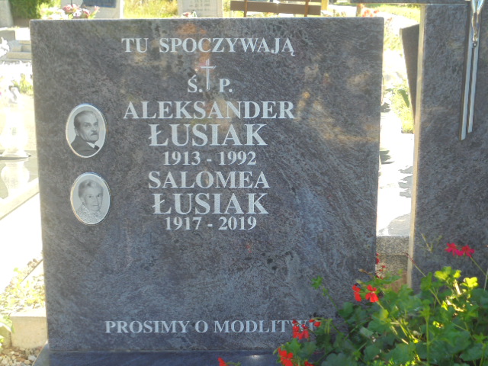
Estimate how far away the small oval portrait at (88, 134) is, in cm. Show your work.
Opposite edges: (86, 104), (86, 157)
Actual span ≈ 11.9 cm
Span in the image = 157 - 104 = 53 px
Focal length ≈ 790 px
Distance from the camera = focal length * actual span / span in the image = 790 * 11.9 / 53 = 177.4 cm
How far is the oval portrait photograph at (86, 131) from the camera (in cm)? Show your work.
Opposite edges: (86, 104), (86, 158)
Actual span ≈ 12.0 cm
Span in the image = 158 - 104 = 54 px
Distance from the camera = focal length * actual span / span in the image = 790 * 12.0 / 54 = 175.6 cm
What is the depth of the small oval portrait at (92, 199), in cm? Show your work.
Opposite edges: (90, 173), (90, 225)
Actual span ≈ 11.8 cm
Span in the image = 225 - 173 = 52 px
Distance from the camera = focal length * actual span / span in the image = 790 * 11.8 / 52 = 179.3 cm
